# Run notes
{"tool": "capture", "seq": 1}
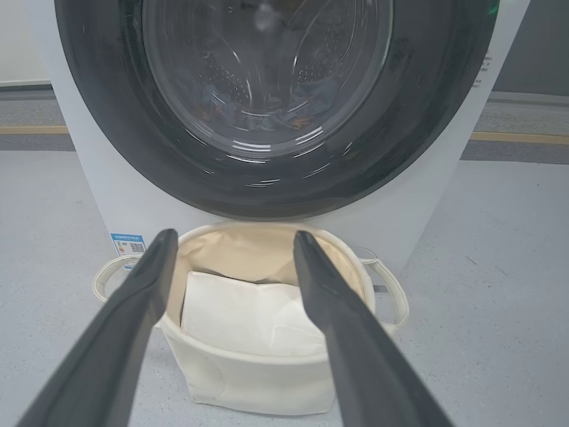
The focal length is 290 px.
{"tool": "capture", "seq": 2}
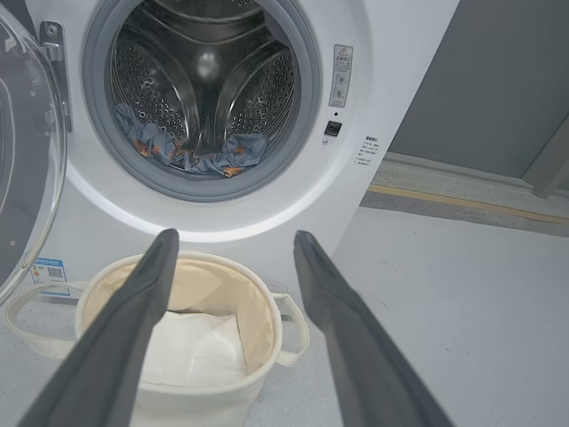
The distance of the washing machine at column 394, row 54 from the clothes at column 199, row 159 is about 35.9 centimetres.
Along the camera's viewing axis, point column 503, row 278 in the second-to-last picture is 74.8 centimetres out.
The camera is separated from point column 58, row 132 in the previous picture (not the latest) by 106.5 centimetres.
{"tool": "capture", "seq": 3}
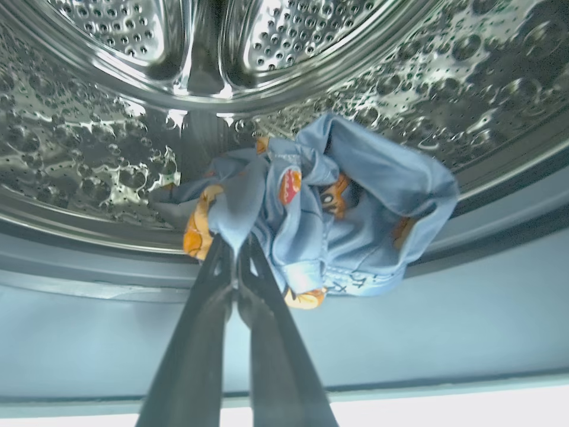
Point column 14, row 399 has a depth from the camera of 12.0 centimetres.
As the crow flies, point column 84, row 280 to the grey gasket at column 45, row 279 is 1.9 centimetres.
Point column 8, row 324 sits 12.5 centimetres from the camera.
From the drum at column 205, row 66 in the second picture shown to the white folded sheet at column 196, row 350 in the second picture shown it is 63.7 centimetres.
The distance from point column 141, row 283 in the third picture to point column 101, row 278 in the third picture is 2.2 centimetres.
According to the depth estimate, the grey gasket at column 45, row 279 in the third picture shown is 13.9 centimetres from the camera.
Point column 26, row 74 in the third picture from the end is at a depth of 111.9 centimetres.
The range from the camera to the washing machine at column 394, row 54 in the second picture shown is 40.6 centimetres.
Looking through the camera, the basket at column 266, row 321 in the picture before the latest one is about 48.2 centimetres away.
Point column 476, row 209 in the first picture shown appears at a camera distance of 95.3 centimetres.
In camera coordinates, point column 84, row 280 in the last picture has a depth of 15.1 centimetres.
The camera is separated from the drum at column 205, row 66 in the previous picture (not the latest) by 68.2 centimetres.
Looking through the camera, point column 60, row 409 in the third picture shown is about 13.0 centimetres away.
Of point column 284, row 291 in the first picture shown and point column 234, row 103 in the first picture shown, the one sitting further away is point column 284, row 291 in the first picture shown.
